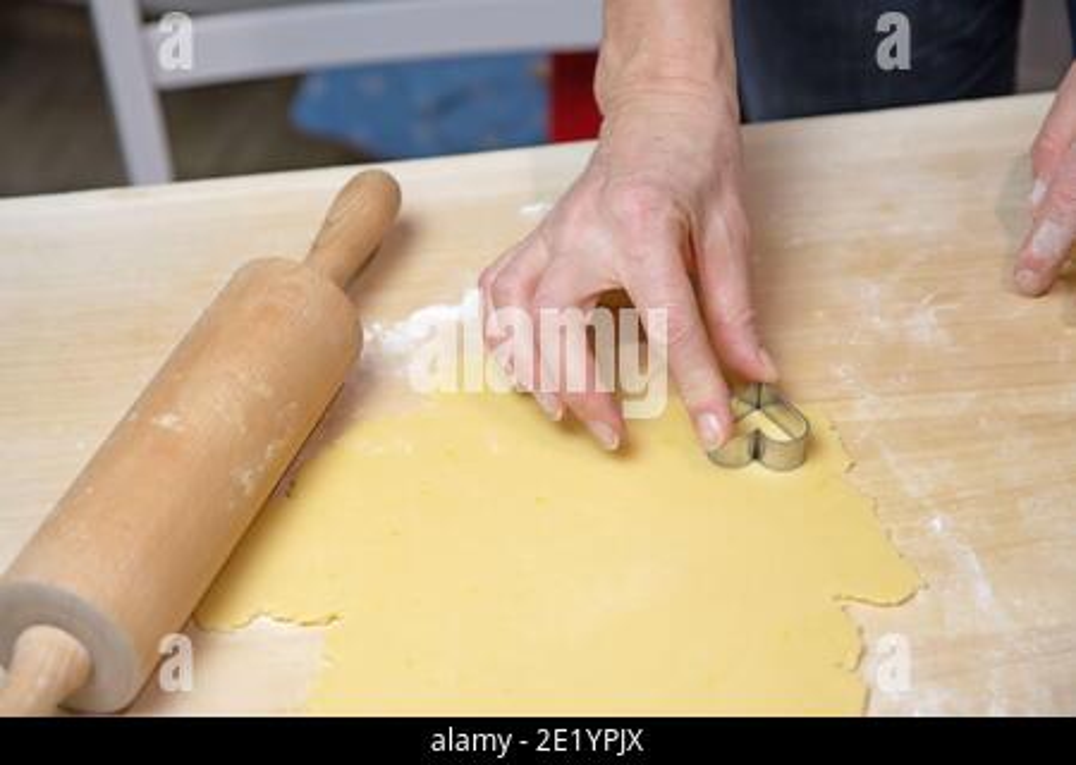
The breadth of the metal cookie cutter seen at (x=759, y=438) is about 1.7 inches.
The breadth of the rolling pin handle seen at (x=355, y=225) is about 1.2 inches.
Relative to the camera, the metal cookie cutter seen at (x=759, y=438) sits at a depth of 37.8 inches.
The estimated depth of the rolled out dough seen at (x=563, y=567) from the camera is 36.1 inches.
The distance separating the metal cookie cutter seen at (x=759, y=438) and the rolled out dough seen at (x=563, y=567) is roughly 4.6 inches.
